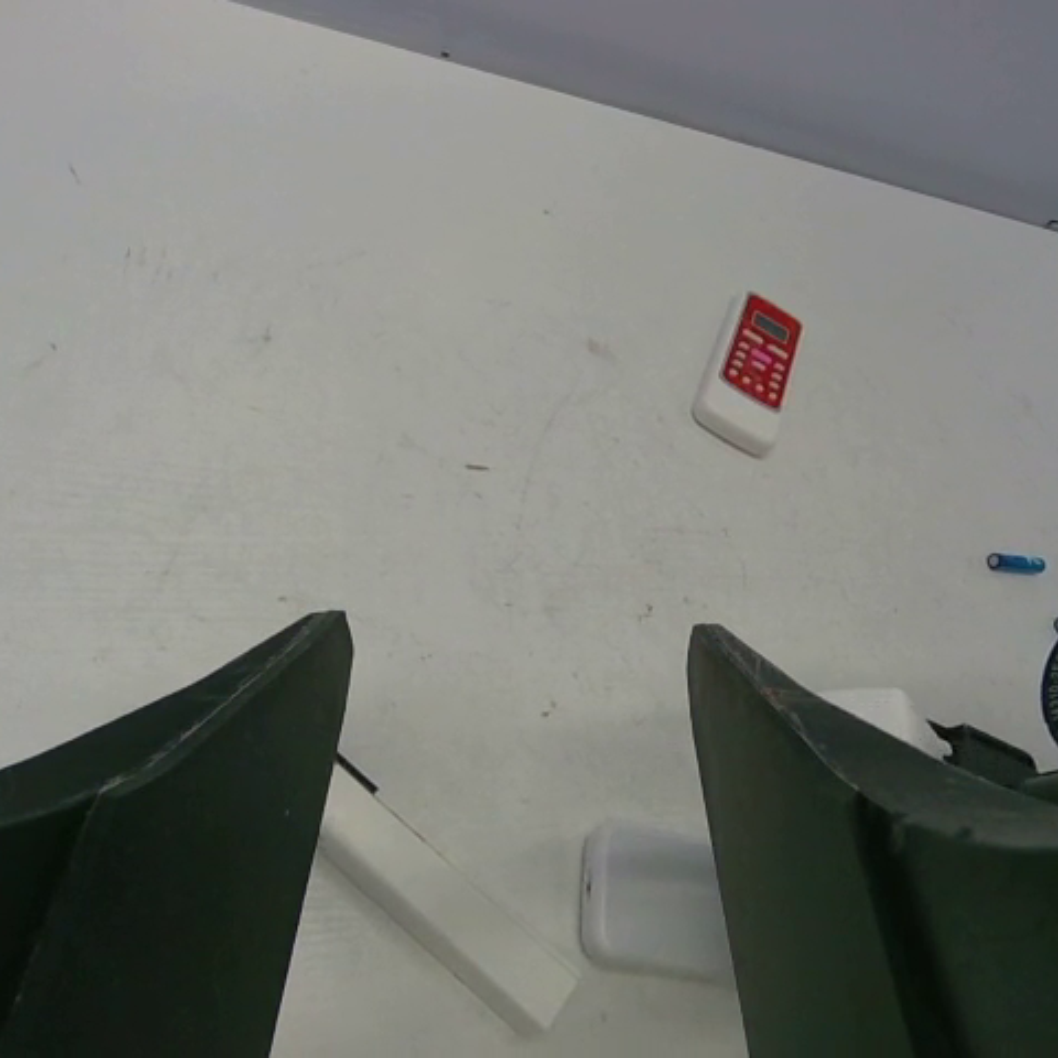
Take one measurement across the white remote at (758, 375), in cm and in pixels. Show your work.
Actual span ~ 4.9 cm
Edge pixels: (713, 358), (785, 386)
Span in the image = sqrt((785 - 713)**2 + (386 - 358)**2) = 77 px
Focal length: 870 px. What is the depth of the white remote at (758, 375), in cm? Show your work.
Distance from the camera = focal length * actual span / span in the image = 870 * 4.9 / 77 = 55.4 cm
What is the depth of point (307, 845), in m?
0.128
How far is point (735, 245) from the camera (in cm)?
62.6
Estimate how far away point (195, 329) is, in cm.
41.7
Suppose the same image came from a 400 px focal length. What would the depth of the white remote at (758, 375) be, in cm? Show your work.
Distance from the camera = focal length * actual span / span in the image = 400 * 4.9 / 77 = 25.5 cm
